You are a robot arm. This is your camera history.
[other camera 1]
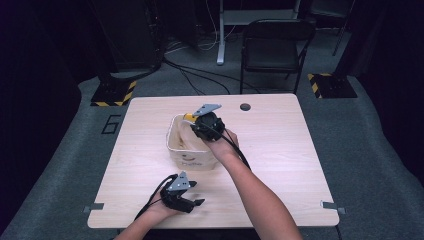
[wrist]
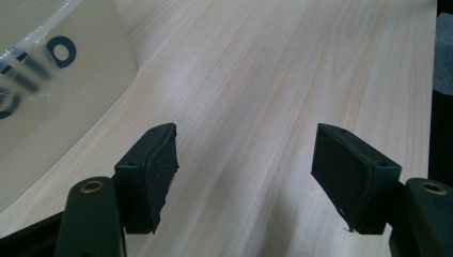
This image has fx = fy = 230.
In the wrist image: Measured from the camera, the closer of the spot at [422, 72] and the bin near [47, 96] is the bin near [47, 96].
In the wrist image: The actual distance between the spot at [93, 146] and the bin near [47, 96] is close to 40 mm.
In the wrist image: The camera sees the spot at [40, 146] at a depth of 123 mm.
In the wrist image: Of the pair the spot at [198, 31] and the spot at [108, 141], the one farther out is the spot at [198, 31].
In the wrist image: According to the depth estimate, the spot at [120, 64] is 150 mm from the camera.
